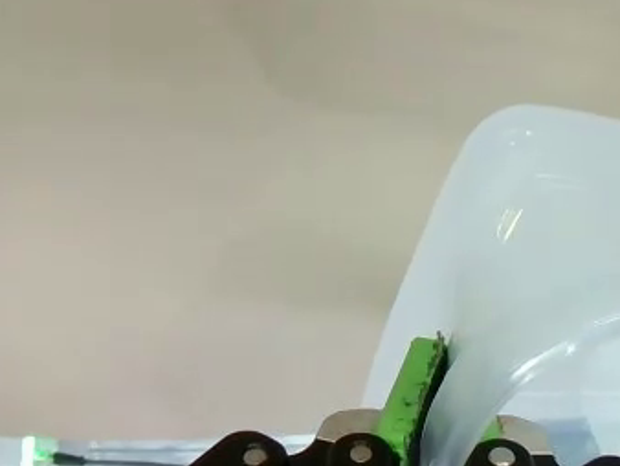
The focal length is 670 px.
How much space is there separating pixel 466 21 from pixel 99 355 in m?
0.288

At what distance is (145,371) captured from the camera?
412 millimetres

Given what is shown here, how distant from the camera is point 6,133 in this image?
296 mm

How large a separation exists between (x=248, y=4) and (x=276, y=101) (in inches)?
1.95

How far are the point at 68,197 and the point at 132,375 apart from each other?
141mm

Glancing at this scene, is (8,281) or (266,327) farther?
(266,327)

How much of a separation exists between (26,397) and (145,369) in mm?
91

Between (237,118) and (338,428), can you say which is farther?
(237,118)

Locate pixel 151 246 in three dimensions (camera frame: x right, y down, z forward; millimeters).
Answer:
(-85, 7, 350)

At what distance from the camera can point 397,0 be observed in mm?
280

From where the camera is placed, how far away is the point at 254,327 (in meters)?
0.399

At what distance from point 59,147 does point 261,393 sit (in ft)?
0.719

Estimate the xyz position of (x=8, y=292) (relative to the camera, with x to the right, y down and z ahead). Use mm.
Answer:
(-175, 34, 357)

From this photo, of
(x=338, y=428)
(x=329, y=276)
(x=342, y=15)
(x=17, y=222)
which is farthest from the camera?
(x=329, y=276)

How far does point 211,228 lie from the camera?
1.140 feet

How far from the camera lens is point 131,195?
32.8cm

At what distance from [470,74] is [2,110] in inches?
8.83

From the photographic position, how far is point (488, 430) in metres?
0.114

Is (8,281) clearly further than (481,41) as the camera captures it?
Yes

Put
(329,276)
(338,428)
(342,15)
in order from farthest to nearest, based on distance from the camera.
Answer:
1. (329,276)
2. (342,15)
3. (338,428)

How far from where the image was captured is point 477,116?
0.323 meters

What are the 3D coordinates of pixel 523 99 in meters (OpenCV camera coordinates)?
(0.107, -0.068, 0.320)

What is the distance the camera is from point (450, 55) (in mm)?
300
